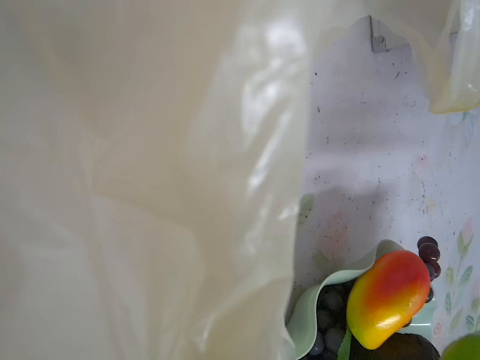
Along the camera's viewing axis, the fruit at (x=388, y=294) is 22.8 cm out.
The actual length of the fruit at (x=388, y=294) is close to 7.9 cm.
